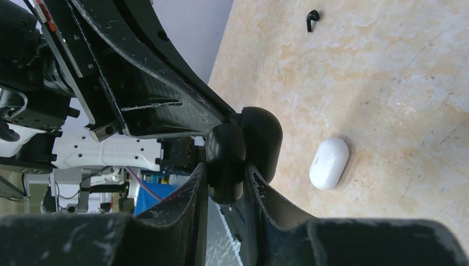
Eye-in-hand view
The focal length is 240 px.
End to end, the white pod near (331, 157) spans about 0.065 meters.
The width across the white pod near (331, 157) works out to 0.036 meters.
